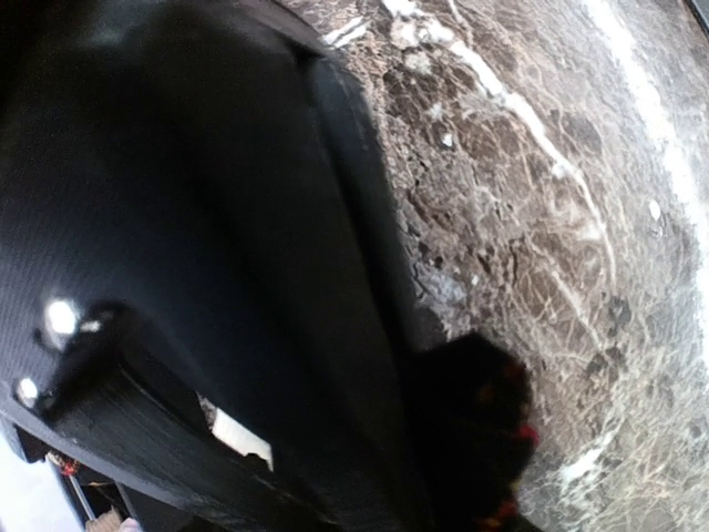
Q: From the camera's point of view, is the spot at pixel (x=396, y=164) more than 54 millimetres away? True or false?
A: True
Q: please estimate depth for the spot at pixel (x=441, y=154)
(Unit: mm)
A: 122 millimetres
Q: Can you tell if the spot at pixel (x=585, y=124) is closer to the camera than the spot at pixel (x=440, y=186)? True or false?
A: True
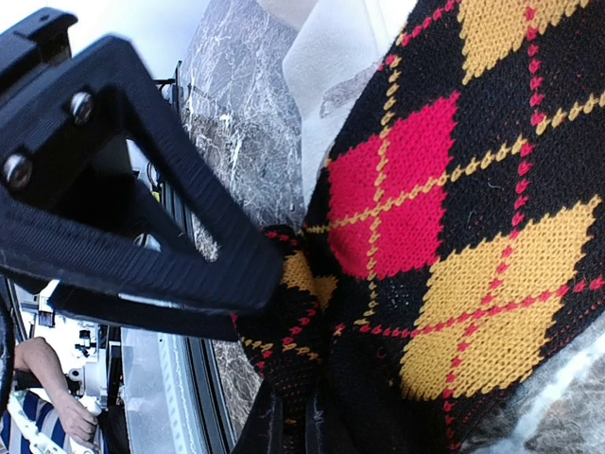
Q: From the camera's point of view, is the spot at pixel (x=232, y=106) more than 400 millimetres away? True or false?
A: False
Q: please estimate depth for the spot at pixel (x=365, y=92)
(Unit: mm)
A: 70 millimetres
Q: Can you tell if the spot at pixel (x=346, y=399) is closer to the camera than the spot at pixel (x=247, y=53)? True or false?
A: True
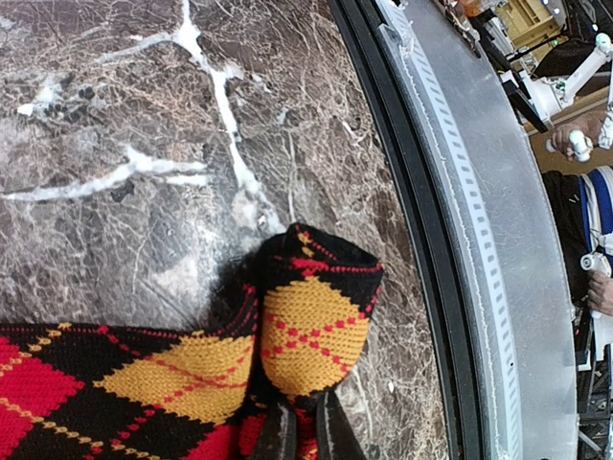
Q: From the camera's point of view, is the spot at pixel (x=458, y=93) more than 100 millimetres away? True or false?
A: True
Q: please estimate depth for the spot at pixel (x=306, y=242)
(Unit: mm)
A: 91 millimetres
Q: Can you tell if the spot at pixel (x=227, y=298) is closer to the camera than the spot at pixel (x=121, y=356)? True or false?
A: False
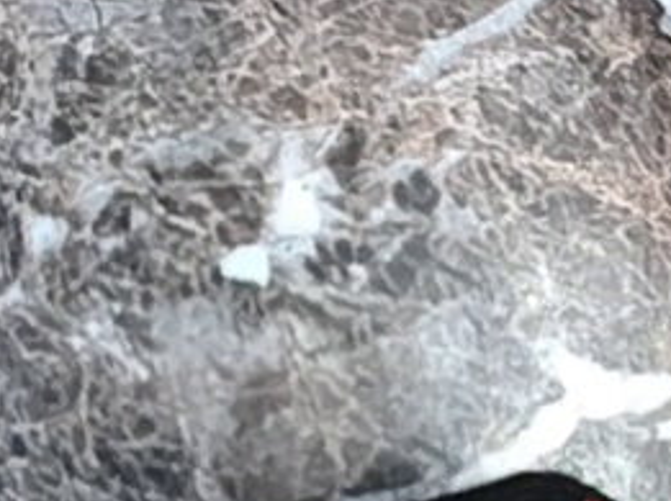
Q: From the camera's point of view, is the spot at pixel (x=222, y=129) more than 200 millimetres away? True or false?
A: False
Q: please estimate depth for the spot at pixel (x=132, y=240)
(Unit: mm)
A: 103 millimetres
